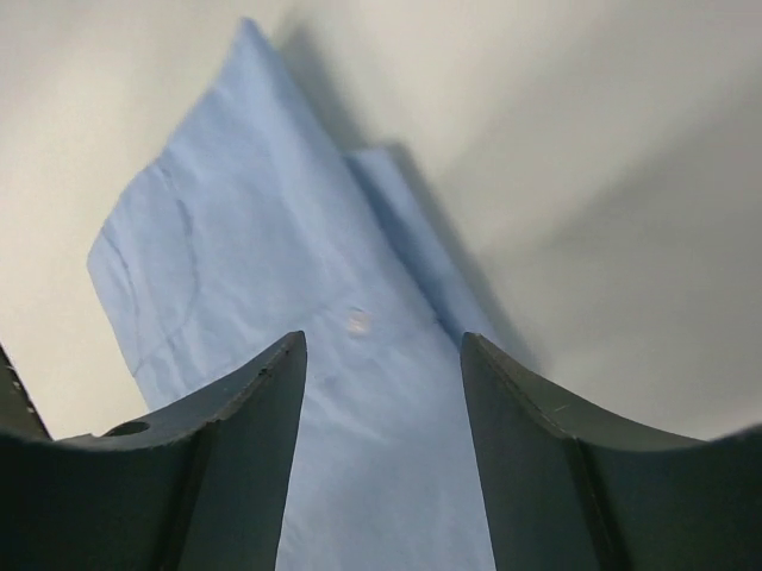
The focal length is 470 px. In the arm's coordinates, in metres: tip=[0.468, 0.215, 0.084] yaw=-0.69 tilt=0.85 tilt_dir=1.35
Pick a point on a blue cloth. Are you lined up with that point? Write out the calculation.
Blue cloth: at (255, 234)
Where the gripper would land if lowered vertically: (461, 295)
Error right in the image ≈ -0.112 m
Error up in the image ≈ 0.027 m
Image right, in the arm's axes = (cos(yaw), sin(yaw)) = (cos(-0.69), sin(-0.69)) = (0.771, -0.637)
Image up, in the arm's axes = (-sin(yaw), cos(yaw)) = (0.637, 0.771)
Move = error right · image right + error up · image up = -0.112 · (0.771, -0.637) + 0.027 · (0.637, 0.771) = (-0.069, 0.092) m
Goal = tip + move = (0.468, 0.215) + (-0.069, 0.092) = (0.399, 0.307) m
Length of the move = √((-0.069)² + 0.092²) = 0.115 m
Lined up (within 0.02 m)? 0.115 ≥ 0.02, so no
